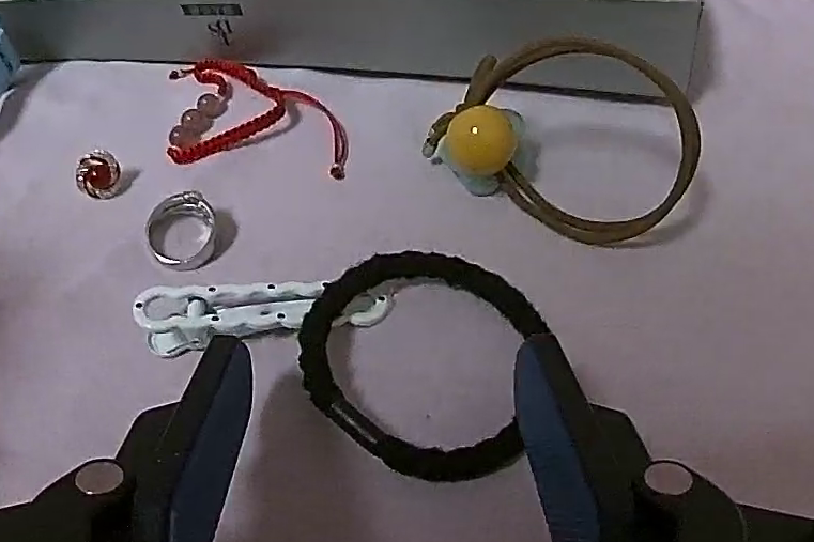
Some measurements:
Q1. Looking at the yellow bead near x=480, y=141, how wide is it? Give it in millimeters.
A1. around 19 millimeters

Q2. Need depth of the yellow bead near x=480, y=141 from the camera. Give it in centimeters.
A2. around 16.6 centimeters

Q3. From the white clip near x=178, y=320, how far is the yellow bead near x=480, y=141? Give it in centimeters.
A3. around 8.6 centimeters

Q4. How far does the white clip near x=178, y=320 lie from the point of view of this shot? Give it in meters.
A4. around 0.146 meters

